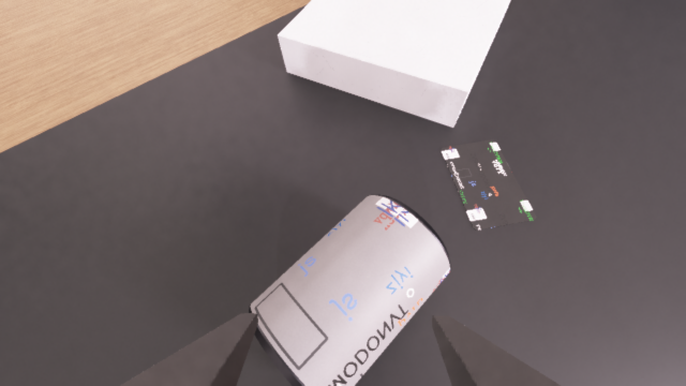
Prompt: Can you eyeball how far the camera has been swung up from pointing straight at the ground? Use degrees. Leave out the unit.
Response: 29

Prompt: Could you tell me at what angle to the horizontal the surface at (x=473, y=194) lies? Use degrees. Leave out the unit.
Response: 0

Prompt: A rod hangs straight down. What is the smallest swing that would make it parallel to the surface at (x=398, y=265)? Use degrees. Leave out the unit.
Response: 68

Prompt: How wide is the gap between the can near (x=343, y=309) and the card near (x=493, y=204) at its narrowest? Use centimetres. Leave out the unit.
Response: 5.7

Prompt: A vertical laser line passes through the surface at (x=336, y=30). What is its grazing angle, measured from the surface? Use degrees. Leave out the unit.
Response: 90

